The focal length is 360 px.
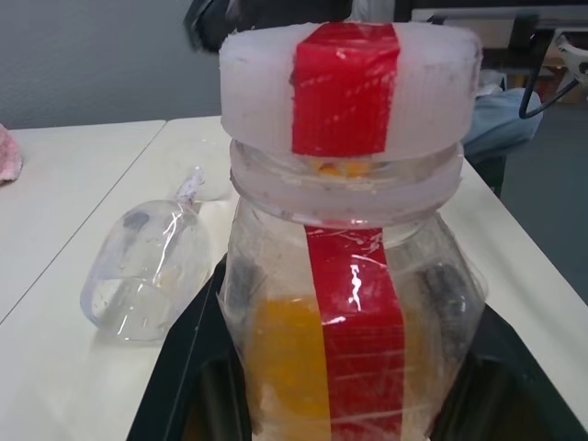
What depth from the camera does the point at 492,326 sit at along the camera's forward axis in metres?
0.065

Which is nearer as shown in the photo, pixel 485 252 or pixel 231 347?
pixel 231 347

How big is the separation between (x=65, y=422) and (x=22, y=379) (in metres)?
0.047

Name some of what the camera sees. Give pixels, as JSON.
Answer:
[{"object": "rounded wine glass", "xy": [147, 269]}, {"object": "bottle", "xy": [354, 302]}]

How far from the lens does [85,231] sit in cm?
33.6

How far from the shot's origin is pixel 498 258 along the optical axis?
0.276 m

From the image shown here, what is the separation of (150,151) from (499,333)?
1.581 ft

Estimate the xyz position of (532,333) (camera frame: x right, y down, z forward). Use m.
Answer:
(0.147, 0.068, 0.221)

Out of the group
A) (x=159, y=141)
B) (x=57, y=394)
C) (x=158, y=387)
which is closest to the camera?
(x=158, y=387)

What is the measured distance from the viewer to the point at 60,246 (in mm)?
319

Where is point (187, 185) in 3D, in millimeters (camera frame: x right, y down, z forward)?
(-91, -33, 308)

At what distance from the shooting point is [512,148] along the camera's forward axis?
90.3 centimetres

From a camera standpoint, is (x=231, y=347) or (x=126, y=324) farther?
(x=126, y=324)

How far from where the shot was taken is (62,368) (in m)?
0.216

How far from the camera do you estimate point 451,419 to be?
0.207 ft

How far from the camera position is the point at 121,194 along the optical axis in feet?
1.270

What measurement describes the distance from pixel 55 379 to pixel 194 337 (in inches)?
8.08

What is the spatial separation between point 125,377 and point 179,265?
71 mm
